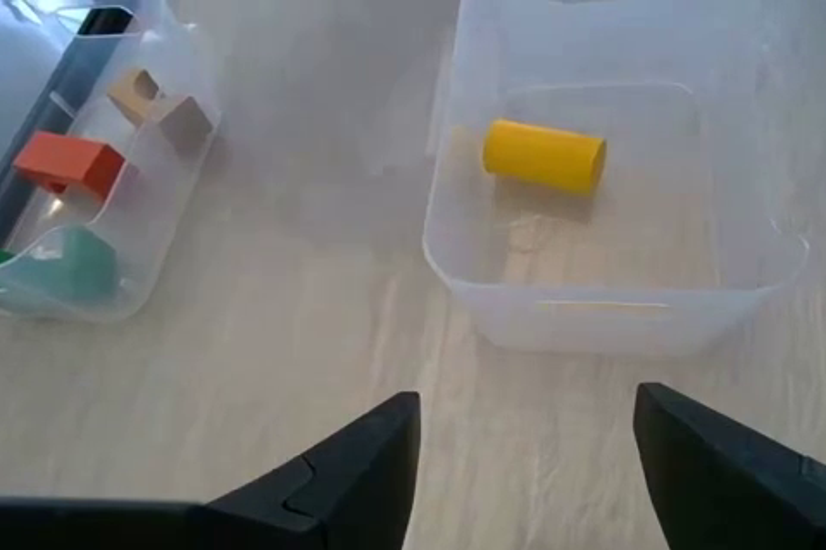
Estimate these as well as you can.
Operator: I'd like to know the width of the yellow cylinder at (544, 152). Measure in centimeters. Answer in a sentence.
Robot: The real-world width of the yellow cylinder at (544, 152) is close to 2.9 cm.
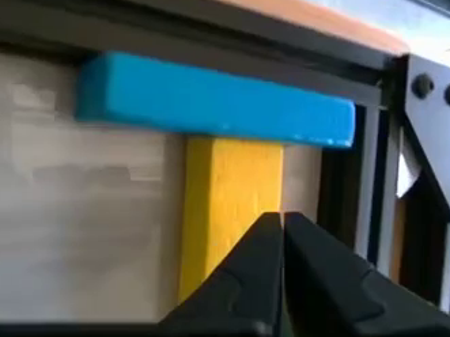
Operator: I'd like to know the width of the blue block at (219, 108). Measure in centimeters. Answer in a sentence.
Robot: The real-world width of the blue block at (219, 108) is close to 1.7 cm.
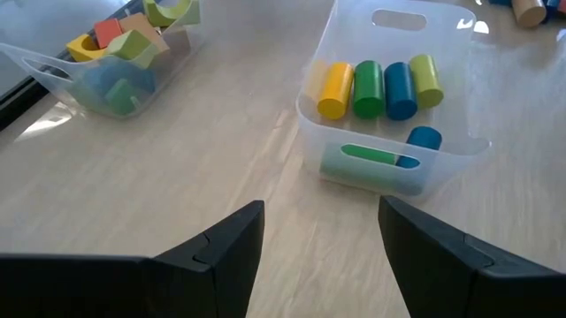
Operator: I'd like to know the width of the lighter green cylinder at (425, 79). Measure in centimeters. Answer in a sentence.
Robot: The real-world width of the lighter green cylinder at (425, 79) is close to 2.2 cm.
